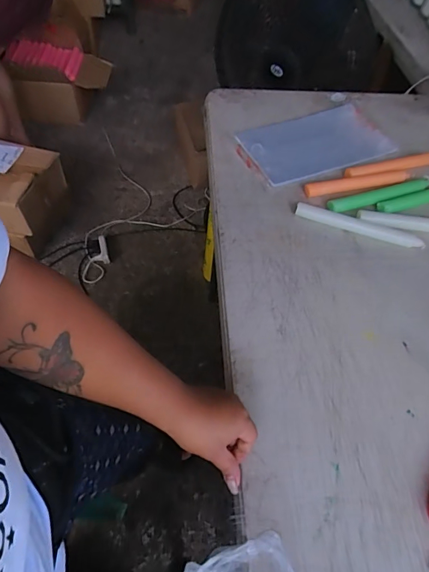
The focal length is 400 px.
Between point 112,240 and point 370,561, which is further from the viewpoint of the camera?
point 112,240

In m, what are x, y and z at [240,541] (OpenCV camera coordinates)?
(0.026, 0.259, 0.409)

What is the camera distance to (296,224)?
65.4 centimetres

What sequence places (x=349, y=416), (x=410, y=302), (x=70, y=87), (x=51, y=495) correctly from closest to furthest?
(x=51, y=495), (x=349, y=416), (x=410, y=302), (x=70, y=87)

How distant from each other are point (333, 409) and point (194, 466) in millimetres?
764

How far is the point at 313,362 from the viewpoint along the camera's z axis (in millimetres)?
517

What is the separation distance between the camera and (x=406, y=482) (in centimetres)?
44.8

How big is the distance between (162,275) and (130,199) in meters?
0.443

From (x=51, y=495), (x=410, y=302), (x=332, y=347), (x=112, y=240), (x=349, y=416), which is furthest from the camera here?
(x=112, y=240)

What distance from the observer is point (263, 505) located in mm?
424

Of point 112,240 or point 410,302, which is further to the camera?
point 112,240

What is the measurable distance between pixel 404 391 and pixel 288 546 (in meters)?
0.231

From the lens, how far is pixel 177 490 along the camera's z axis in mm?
1100

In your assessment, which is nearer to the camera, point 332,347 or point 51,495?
point 51,495

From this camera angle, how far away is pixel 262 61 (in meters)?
1.055

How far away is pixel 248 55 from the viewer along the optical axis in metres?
1.065

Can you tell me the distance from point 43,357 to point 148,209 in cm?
143.1

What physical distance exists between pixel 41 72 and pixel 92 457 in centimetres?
181.8

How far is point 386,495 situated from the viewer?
43.8cm

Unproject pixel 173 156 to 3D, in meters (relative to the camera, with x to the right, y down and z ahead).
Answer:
(-0.185, -0.587, 1.836)

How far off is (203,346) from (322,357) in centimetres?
90.6

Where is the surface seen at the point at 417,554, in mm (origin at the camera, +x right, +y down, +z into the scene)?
(205, 272, 408)

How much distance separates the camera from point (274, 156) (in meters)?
0.749
